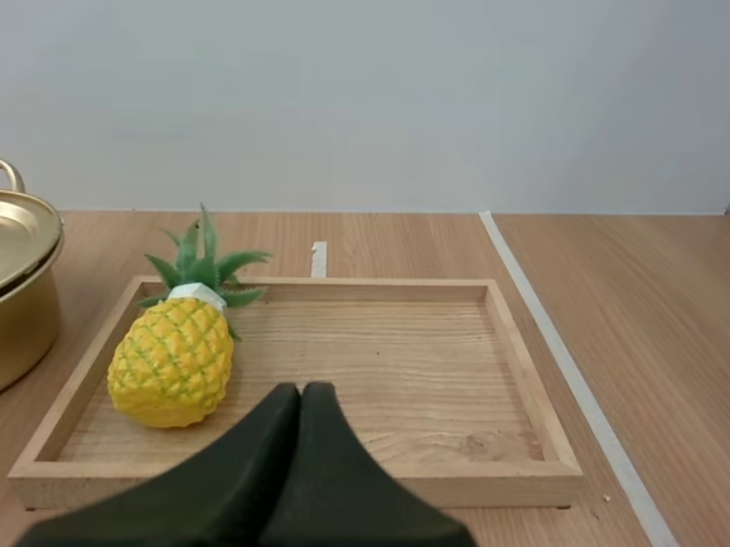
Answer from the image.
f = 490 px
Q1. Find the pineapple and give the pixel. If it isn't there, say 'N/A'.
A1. (173, 359)

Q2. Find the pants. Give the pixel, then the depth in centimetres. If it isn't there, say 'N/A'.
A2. N/A

